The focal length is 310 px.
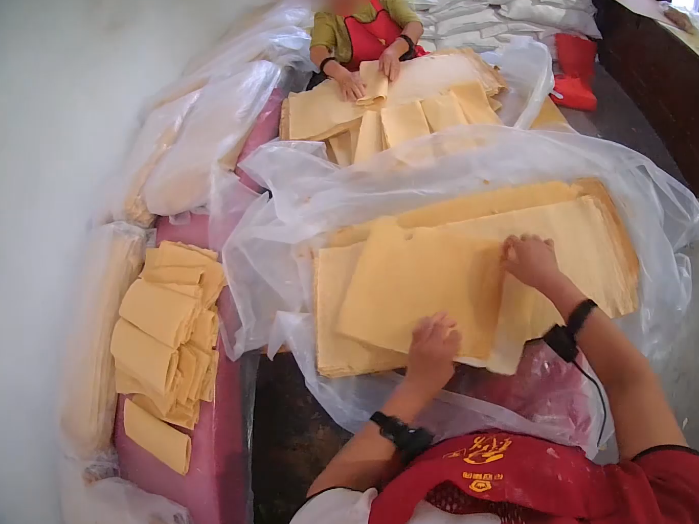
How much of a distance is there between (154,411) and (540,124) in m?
1.299

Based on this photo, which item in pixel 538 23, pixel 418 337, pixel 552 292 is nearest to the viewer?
pixel 552 292

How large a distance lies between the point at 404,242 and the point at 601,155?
55.5 cm

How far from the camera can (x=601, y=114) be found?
4.582 feet

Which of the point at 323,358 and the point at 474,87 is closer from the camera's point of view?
the point at 323,358

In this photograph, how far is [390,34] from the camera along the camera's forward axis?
104.5 cm

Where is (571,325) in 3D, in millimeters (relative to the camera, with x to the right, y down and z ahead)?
(346, 102, 394)

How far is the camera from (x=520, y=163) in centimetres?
64.7

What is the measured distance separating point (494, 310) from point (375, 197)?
0.368 metres

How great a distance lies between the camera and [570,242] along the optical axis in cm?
53.8

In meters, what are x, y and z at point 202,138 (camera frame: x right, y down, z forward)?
(-0.528, -0.432, 0.961)

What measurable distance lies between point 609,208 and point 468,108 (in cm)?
50.1

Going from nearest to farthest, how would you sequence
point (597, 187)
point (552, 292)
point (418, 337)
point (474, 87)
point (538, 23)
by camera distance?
point (552, 292), point (418, 337), point (597, 187), point (474, 87), point (538, 23)

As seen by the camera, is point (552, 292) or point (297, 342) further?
point (297, 342)

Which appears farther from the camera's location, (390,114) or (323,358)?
(390,114)

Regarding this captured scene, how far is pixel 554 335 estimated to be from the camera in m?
0.427

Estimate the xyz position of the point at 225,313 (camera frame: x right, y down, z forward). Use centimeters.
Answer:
(-29.6, 12.1, 69.9)

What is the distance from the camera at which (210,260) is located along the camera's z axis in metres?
0.743

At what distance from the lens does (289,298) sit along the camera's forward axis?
701 mm

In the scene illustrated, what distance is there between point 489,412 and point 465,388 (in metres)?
0.137

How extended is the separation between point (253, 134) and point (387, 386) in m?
0.878

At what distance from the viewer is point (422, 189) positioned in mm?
701

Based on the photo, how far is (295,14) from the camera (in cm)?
131.3
